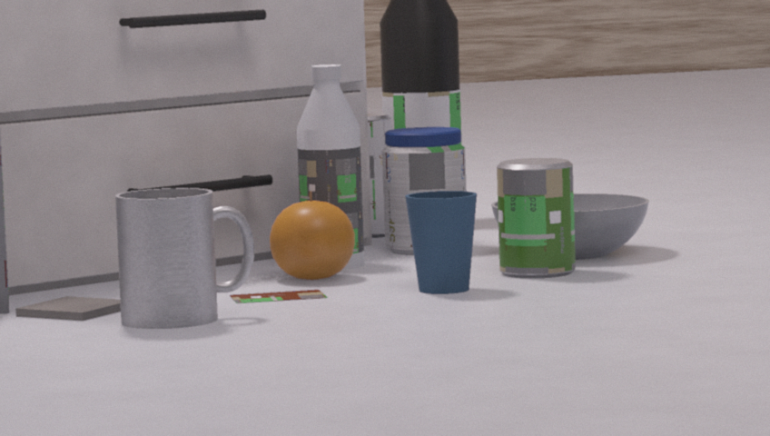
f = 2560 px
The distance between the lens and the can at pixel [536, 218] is 245 centimeters.
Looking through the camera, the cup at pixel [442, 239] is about 237 centimeters away.
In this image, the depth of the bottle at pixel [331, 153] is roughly 255 centimeters.
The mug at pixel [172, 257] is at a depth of 223 centimeters.
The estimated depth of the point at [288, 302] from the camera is 236 centimeters.
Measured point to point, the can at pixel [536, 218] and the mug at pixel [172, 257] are 40 centimeters apart.
